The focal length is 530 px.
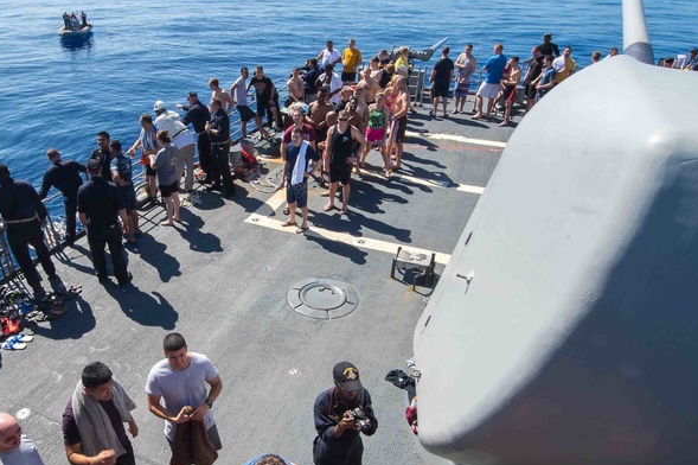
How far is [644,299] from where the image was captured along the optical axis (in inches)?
118

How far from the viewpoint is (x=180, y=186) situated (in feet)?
38.5

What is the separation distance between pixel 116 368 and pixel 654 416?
5743mm

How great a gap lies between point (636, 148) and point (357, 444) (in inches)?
116

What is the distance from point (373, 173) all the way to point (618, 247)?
10.0m

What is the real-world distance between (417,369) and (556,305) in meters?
3.13

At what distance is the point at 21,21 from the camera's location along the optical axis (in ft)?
232

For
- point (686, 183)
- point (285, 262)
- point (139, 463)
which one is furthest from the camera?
point (285, 262)

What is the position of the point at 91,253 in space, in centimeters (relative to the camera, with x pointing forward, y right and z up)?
(798, -415, -32)

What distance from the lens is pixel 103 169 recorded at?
27.6 feet

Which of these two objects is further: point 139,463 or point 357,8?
point 357,8

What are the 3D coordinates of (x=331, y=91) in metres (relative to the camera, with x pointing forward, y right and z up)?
(14.70, -0.59, 3.78)

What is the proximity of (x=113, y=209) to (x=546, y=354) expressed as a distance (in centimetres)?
661

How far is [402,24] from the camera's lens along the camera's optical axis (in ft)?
214

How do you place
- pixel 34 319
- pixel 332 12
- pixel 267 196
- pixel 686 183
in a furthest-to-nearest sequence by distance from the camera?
pixel 332 12
pixel 267 196
pixel 34 319
pixel 686 183

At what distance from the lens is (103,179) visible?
761 centimetres

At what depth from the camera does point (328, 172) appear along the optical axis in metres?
10.3

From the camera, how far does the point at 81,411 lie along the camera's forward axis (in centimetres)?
386

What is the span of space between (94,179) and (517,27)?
6211cm

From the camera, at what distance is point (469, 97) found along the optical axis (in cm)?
2192

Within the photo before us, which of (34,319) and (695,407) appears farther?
(34,319)

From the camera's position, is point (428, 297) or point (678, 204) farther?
point (428, 297)

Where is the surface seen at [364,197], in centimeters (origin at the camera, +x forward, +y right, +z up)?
(1166, 25, 74)
